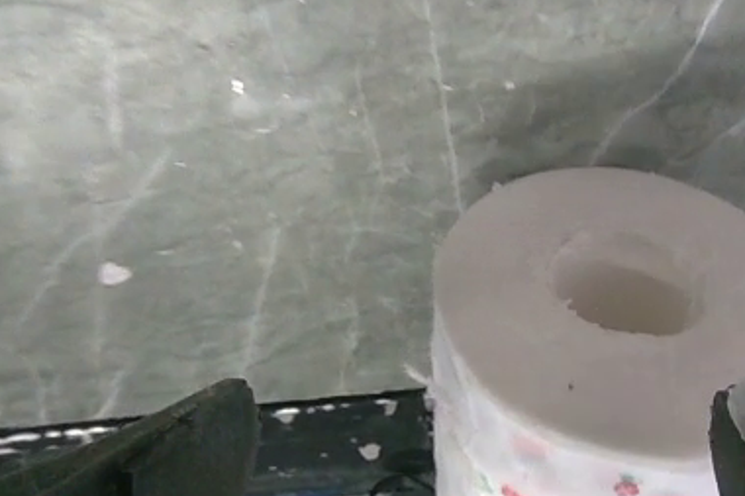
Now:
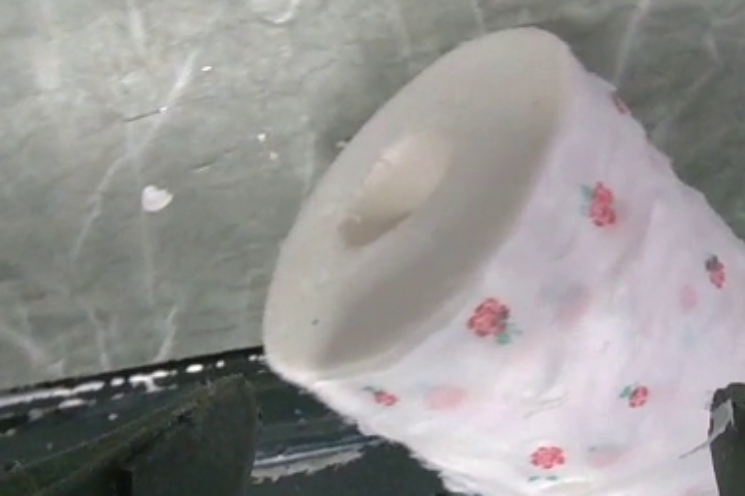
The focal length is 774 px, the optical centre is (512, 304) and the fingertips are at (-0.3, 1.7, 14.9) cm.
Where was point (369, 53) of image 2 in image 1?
[341, 164]
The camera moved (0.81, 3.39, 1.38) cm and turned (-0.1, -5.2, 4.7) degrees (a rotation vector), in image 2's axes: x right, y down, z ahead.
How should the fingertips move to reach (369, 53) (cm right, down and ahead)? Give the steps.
In image 1: (341, 164)
Lens distortion: small
With the camera's turn undone = (341, 164) rotated by (0.1, 5.2, -4.7) degrees = (403, 176)
Parallax in y = 176 − 53 = 123 px
Pixels from centre = 176 − 304 = -128 px
Depth = (focal length × move down − pixels from centre × move ahead) / parallax = (774 × 3.39 − (-128) × 1.38) / 123 = (2623.86 − (-176.64)) / 123 = 2800.5 / 123 = 22.8 cm
Right of the camera = (x − centre x) × depth / focal length = (369 − 512) × 22.8 / 774 = -4.2 cm
Down from the camera = (y − centre y) × depth / focal length = (53 − 304) × 22.8 / 774 = -7.4 cm
Offset = (right, down, depth) − fingertips = (-4.2, -7.4, 22.8) − (-0.3, 1.7, 14.9) = (-3.9, -9.1, 7.9) cm
If I closed now, would that point be between the fingertips? no
